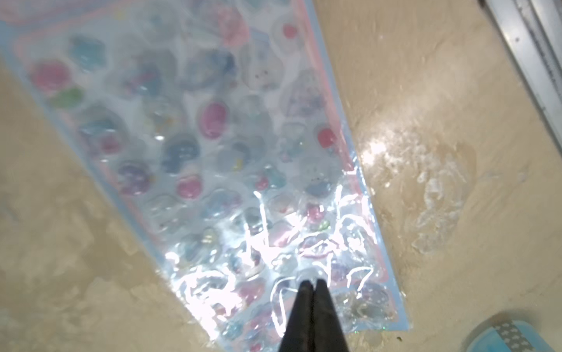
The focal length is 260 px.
Operator: Give me the depth of the blue tape roll at (510, 349). (in m)
Robot: 0.149
Operator: Who's farther from the camera here, the point at (514, 260) or the pale blue sheet at (194, 114)?
Robot: point at (514, 260)
Operator: The point at (238, 72) closer than 0.2 metres to the lens? (Y/N)
Robot: Y.
Operator: Can you tell how far the point at (205, 29) is from the camera (m)?
Robot: 0.091
Operator: ok so the point at (533, 336) and the point at (78, 204), which one is further away from the camera in this shot
Robot: point at (533, 336)
Operator: Could you estimate how far the point at (249, 344) is from the camera (m)?
Robot: 0.155
Operator: Determine whether the point at (162, 300) is positioned at a distance of less than 0.2 metres from the camera. (Y/N)
Robot: Y.
